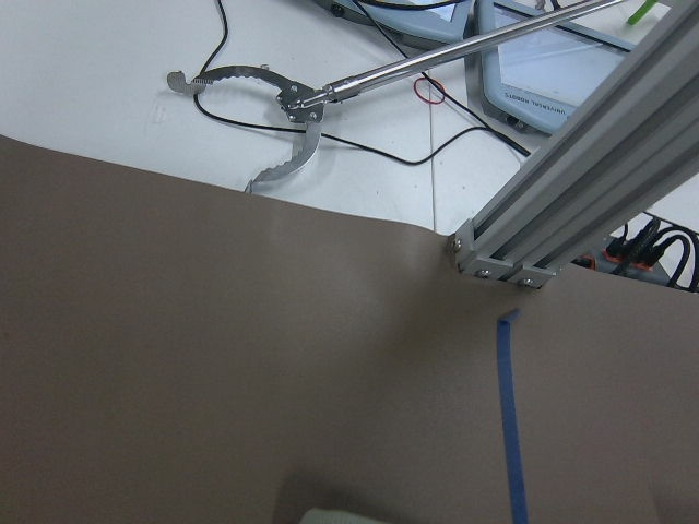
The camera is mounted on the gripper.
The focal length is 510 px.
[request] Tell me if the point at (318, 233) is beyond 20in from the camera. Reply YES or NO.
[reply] NO
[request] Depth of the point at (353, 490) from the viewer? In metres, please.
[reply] Roughly 0.260m.
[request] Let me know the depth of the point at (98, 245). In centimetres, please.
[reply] 27.8cm from the camera.
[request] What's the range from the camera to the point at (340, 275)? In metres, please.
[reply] 0.316m or so.
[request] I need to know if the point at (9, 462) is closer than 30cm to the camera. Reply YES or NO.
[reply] YES
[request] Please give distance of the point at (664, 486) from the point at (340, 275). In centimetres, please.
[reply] Just about 24.5cm.
